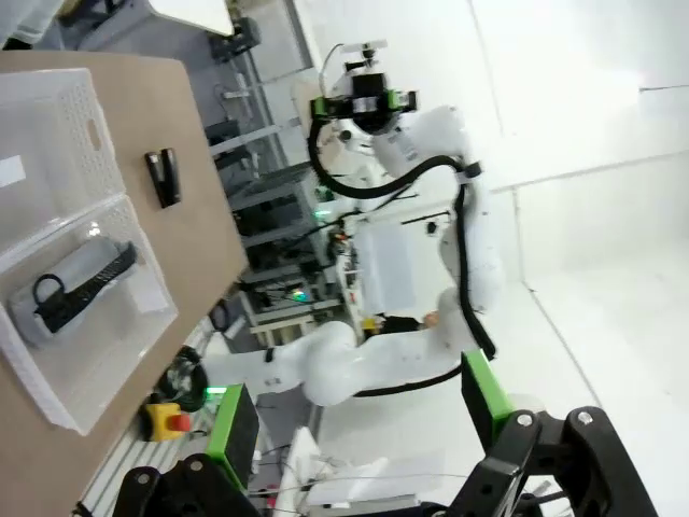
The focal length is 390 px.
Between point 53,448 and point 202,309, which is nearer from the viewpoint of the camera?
point 53,448

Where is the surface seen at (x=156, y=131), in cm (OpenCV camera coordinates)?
(-37.2, -27.7, 71.3)

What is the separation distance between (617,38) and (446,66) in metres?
1.809

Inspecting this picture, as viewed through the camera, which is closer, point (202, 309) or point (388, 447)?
point (202, 309)

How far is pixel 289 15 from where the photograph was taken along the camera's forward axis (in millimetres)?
2819

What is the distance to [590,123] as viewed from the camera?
9.851 feet

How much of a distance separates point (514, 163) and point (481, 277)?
10.200 feet

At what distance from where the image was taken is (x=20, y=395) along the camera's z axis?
0.345 meters

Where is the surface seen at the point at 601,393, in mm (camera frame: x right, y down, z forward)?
(1836, 883, 2191)

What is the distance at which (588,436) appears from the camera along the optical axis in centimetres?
8.0

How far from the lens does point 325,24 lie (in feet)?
9.761

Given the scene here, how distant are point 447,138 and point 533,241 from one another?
11.543 ft

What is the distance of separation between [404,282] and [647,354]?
2.018m

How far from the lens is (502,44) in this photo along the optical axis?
2839 millimetres

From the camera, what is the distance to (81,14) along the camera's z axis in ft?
3.987

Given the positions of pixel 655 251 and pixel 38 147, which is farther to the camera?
pixel 655 251

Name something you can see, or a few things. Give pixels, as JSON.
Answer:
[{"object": "pouch", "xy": [75, 284]}]

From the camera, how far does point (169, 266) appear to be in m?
0.707
